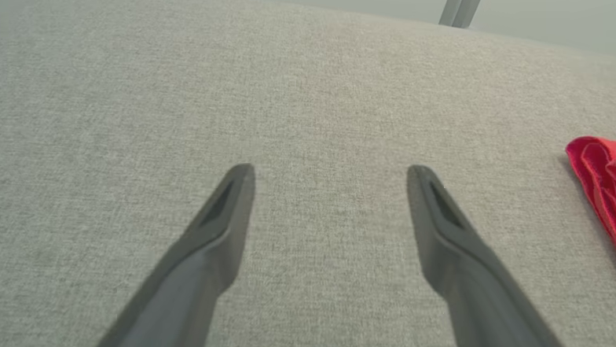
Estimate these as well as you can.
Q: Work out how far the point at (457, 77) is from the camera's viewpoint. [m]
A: 0.298 meters.
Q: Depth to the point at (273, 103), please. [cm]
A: Its depth is about 24.2 centimeters.
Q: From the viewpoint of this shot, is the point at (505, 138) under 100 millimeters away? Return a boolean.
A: False
